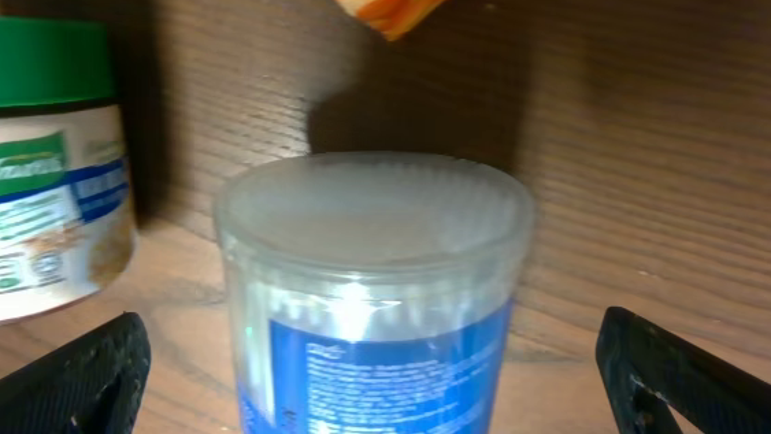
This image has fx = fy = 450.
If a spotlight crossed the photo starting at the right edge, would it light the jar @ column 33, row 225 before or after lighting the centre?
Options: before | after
after
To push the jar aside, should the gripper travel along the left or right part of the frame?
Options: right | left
left
